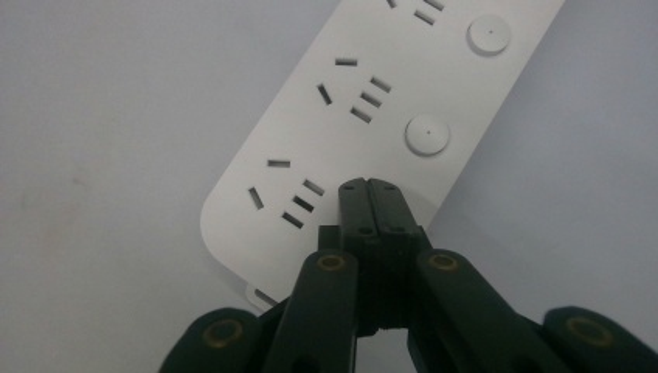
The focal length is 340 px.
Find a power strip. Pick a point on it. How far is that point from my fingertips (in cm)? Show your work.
Where the fingertips would meet: at (355, 206), depth ≈ 11.2 cm
Power strip: at (373, 117), depth ≈ 11.4 cm
Forward = object depth - fingertip depth = 11.4 - 11.2 = 0.2 cm
Right of the fingertips ≈ 0.6 cm
Down from the fingertips ≈ -3.0 cm
Straight-line distance = √(forward² + right² + down²) = √(0.2² + 0.6² + (-3.0)²) = 3.1 cm
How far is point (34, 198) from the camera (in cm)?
14.2
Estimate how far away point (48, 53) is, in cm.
14.9
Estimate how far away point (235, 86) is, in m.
0.147
